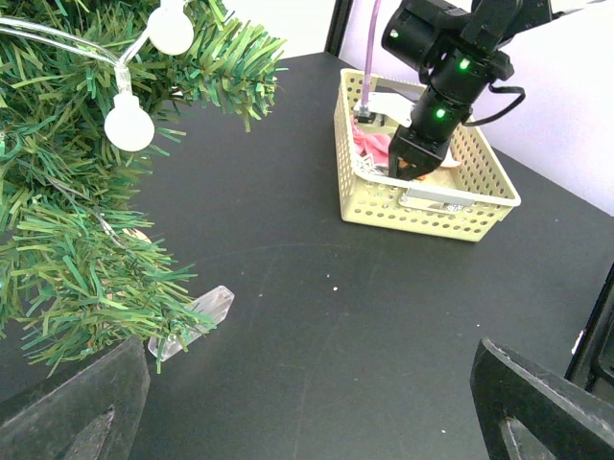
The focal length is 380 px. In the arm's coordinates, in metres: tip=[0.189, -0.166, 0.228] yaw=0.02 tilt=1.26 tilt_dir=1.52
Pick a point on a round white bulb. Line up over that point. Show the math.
Round white bulb: at (169, 26)
Where the gripper would land: below the picture
Gap right in the picture ~ -0.060 m
Gap up in the picture ~ 0.097 m
Picture right, in the arm's axes = (cos(yaw), sin(yaw)) = (cos(0.02), sin(0.02)) = (1.000, 0.020)
Picture up, in the arm's axes = (-sin(yaw), cos(yaw)) = (-0.020, 1.000)
Move = gap right * picture right + gap up * picture up = -0.060 * (1.000, 0.020) + 0.097 * (-0.020, 1.000) = (-0.062, 0.096) m
Target = tip + move = (0.189, -0.166) + (-0.062, 0.096) = (0.127, -0.070) m
Distance to move = sqrt((-0.062)**2 + 0.096**2) = 0.114 m
Lined up before moving (within 0.02 m)? 0.114 >= 0.02, so no
